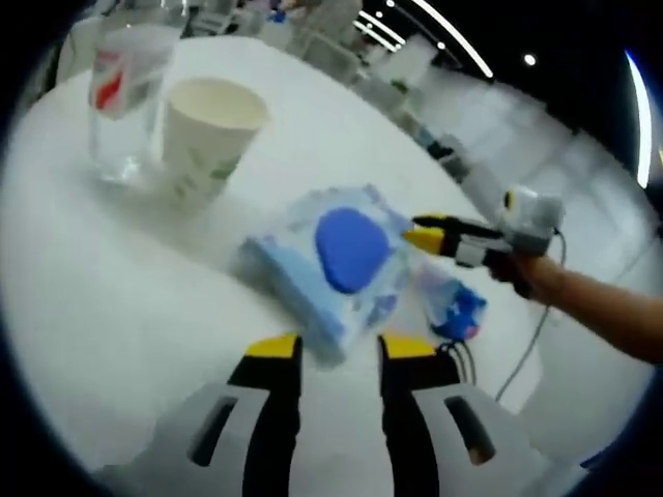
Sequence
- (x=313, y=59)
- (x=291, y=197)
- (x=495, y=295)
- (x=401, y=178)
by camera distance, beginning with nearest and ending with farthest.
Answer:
1. (x=291, y=197)
2. (x=401, y=178)
3. (x=495, y=295)
4. (x=313, y=59)

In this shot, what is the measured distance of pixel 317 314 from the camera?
5.75 inches

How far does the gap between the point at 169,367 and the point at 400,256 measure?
0.253m

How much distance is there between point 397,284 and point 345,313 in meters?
0.086

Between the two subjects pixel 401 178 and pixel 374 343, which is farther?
pixel 401 178

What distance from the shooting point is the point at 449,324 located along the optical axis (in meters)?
0.241

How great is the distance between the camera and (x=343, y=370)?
147 mm

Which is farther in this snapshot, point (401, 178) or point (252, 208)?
point (401, 178)

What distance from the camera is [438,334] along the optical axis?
0.245 m

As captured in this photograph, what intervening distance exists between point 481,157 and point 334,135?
3.301 m

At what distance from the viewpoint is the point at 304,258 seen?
0.167 m

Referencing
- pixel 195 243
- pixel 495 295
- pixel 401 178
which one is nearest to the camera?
pixel 195 243

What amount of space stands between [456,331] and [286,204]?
0.267 metres

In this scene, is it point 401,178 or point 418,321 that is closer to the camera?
point 418,321

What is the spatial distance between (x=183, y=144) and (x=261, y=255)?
8.3 centimetres

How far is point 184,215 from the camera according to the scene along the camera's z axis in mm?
131

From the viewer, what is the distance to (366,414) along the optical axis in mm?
134

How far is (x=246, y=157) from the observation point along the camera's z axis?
20.1 centimetres

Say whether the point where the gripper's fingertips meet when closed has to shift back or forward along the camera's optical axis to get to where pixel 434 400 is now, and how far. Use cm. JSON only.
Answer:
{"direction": "back", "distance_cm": 7.3}

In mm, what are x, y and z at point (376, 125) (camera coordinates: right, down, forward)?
(124, -389, 636)

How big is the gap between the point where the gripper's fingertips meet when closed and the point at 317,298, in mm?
35

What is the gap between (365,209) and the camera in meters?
0.260

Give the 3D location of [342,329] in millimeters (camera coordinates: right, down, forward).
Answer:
(3, 63, 155)

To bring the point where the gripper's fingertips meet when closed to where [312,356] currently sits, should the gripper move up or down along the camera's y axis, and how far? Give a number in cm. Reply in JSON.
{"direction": "down", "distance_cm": 2.8}

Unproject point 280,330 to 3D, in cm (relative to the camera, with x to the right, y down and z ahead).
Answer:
(-3.9, 5.8, 13.6)

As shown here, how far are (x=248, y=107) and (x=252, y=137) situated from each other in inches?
1.00

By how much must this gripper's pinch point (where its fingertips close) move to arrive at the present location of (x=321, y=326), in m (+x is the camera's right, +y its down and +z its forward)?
(-0.009, 0.007, 0.024)
